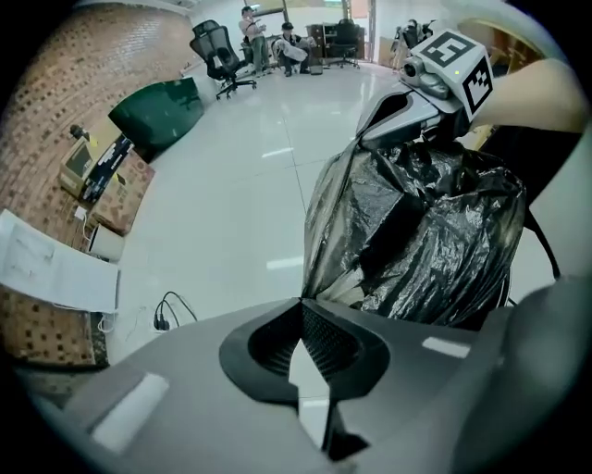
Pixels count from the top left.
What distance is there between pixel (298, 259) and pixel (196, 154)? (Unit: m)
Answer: approx. 1.046 m
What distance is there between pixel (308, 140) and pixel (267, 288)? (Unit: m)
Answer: approx. 0.705 m
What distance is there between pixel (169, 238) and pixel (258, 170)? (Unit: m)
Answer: approx. 0.530 m
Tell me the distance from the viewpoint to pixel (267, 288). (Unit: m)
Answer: approx. 0.389 m
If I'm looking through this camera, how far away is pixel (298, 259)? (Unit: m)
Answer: approx. 0.413 m
